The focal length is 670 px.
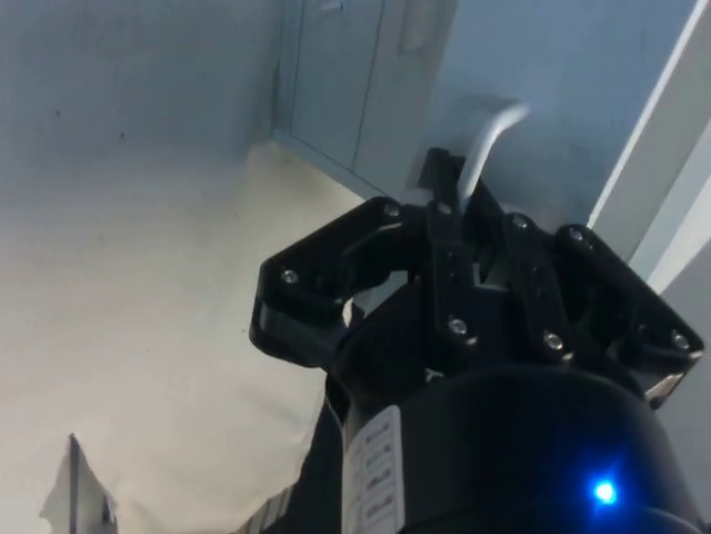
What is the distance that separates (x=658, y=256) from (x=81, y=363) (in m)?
0.47

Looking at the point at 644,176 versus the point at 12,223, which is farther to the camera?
the point at 12,223

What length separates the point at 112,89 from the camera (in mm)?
467

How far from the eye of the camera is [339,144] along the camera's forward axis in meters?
0.57

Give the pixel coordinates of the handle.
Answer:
(489, 138)

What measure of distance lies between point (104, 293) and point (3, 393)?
0.11 m

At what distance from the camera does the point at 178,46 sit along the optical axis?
48.8 centimetres

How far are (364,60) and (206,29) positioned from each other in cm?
11.9

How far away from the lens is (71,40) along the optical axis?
1.396ft

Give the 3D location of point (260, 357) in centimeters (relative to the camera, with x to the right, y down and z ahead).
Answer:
(-12.1, 9.8, 84.0)

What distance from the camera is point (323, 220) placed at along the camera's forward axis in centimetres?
76.7

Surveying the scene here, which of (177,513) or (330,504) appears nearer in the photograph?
(177,513)

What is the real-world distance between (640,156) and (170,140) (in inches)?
13.44

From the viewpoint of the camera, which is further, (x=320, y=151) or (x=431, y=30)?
(x=320, y=151)

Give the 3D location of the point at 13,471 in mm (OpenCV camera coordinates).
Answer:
(-308, 172, 611)

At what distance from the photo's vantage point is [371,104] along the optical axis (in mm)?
528

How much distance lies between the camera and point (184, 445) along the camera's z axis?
82.0cm

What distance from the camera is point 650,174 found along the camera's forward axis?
1.347 ft
